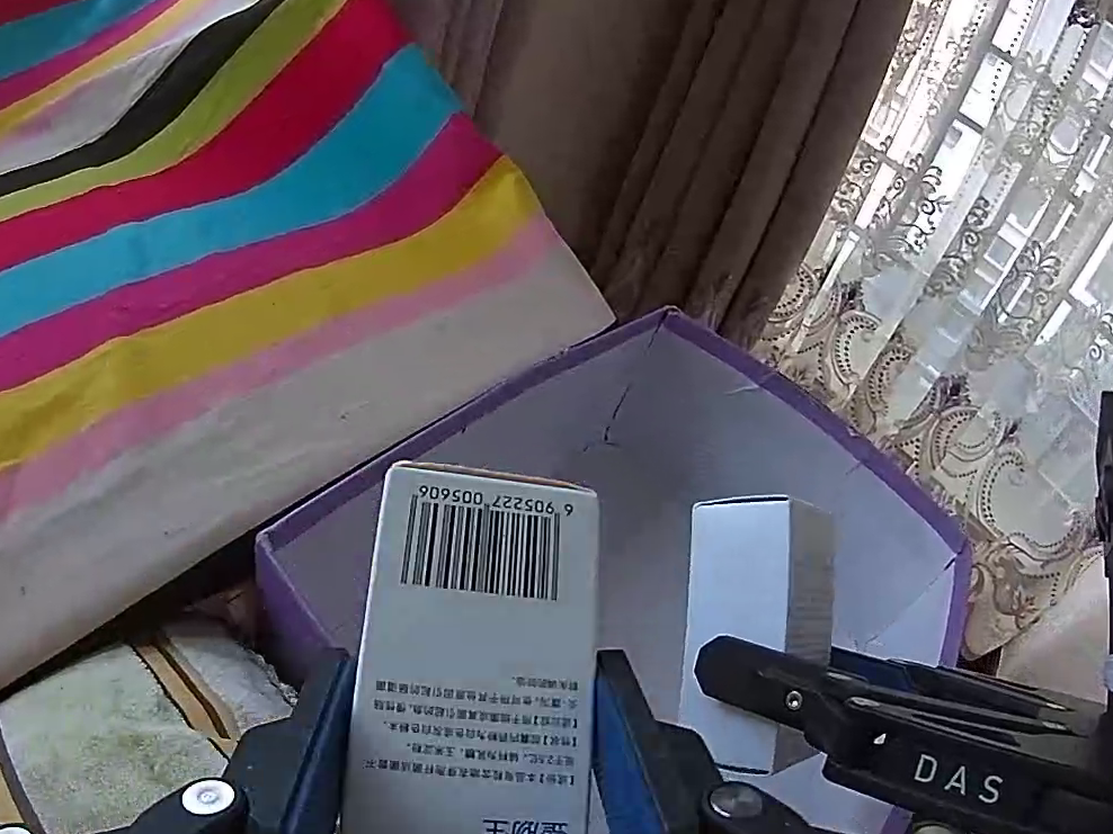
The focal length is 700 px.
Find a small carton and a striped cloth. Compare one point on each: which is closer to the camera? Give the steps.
Small carton: pixel (470, 729), depth ≈ 10.1 cm
Striped cloth: pixel (157, 242), depth ≈ 34.4 cm
Comparison: 10.1 < 34.4
Answer: small carton
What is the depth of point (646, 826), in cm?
7.5
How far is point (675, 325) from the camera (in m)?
0.393
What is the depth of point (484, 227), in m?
0.404
